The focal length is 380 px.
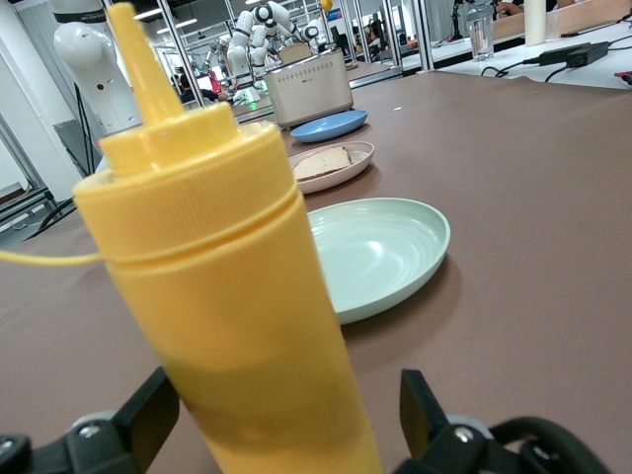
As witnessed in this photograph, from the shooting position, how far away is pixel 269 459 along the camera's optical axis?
0.407 feet

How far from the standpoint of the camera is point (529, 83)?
83.4cm

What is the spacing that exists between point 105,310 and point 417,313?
33.9 centimetres

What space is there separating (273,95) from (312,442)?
1.168 meters

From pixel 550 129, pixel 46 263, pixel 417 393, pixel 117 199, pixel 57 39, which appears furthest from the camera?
pixel 57 39

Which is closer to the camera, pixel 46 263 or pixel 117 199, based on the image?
pixel 117 199

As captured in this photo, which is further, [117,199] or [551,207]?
[551,207]

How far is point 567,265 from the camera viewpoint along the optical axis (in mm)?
271

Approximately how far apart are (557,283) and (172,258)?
0.260m

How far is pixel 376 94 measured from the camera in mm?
1347

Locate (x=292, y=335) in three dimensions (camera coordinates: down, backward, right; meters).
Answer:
(0.028, -0.110, -0.007)

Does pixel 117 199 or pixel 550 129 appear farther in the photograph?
pixel 550 129

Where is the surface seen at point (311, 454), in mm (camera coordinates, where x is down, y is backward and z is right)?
(73, -128, -2)

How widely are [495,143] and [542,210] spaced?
0.772ft

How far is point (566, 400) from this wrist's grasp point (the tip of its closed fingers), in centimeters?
13.5

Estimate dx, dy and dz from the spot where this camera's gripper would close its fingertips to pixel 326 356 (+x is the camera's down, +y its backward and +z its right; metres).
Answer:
(-0.021, 0.040, 0.013)

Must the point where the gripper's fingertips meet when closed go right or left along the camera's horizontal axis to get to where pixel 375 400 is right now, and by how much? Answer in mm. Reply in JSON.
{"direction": "right", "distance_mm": 43}

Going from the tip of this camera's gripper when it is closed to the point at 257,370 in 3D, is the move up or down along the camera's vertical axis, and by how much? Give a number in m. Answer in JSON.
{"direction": "up", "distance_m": 0.022}

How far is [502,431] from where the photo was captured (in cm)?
15.7

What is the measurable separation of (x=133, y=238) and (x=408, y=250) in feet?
0.915

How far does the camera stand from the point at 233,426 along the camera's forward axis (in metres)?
0.117

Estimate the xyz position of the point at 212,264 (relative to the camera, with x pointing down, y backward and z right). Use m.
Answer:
(0.006, -0.091, -0.025)

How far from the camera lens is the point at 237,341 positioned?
102 millimetres

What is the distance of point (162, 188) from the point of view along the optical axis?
84mm

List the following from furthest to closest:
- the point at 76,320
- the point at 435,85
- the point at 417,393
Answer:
the point at 435,85, the point at 76,320, the point at 417,393

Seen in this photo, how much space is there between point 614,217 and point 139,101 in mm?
354

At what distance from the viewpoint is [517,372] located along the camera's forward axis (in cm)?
20.5
